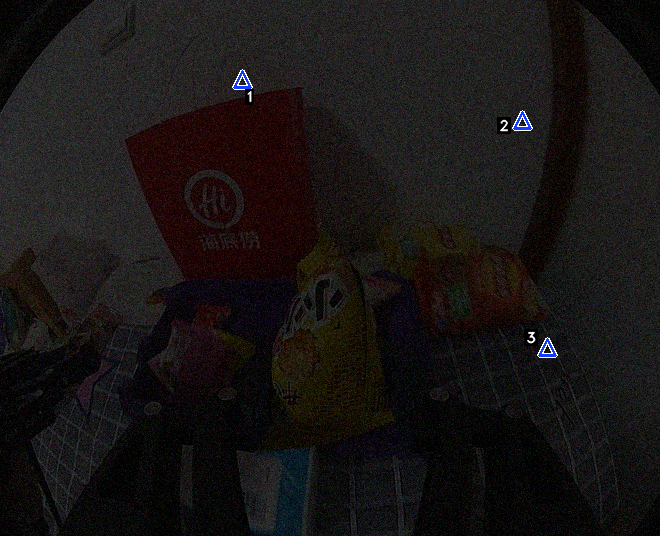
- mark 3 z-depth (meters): 0.253
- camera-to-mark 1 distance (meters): 0.291
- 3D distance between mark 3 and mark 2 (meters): 0.385
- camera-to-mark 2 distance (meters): 0.310
